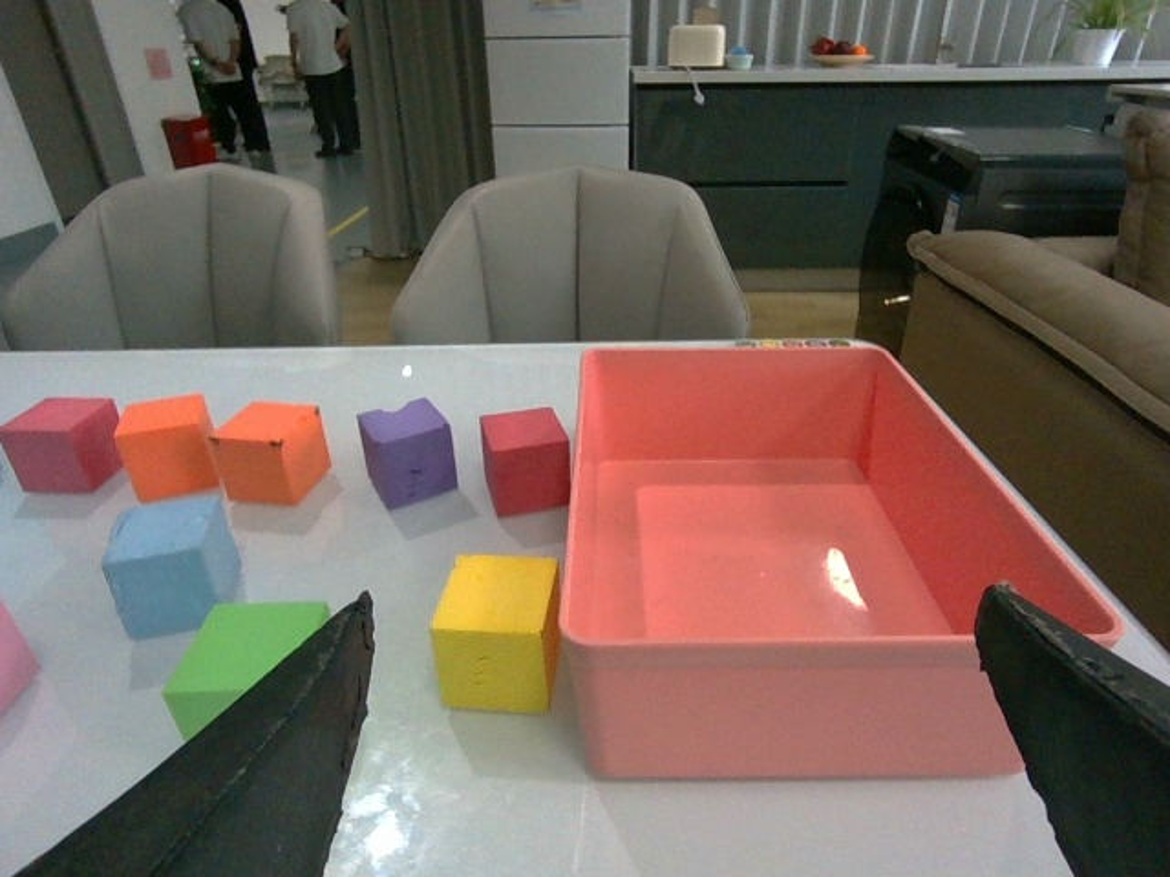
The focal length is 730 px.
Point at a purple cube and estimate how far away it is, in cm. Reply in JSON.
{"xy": [408, 446], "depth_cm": 56.1}
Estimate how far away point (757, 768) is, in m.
0.359
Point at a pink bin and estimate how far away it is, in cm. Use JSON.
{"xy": [790, 534], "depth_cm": 54.1}
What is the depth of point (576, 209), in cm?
105.2
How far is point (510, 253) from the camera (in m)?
1.045
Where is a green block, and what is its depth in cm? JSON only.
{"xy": [245, 638], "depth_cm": 37.1}
